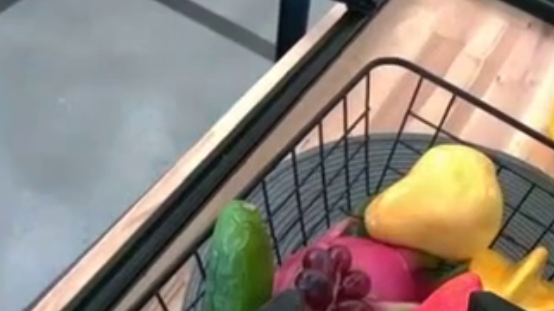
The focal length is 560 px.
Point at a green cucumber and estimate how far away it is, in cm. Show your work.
Location: (237, 258)
Endpoints: (205, 272), (272, 279)
Size in pixels = √((272 - 205)² + (279 - 272)²) = 67 px
Real size ≈ 3.6 cm
Depth = focal length · real size / size in pixels = 560 · 3.6 / 67 = 30.1 cm
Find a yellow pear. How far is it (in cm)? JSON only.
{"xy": [434, 201], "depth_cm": 36.5}
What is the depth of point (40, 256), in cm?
141.0
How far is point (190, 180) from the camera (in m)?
0.452
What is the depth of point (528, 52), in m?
0.604
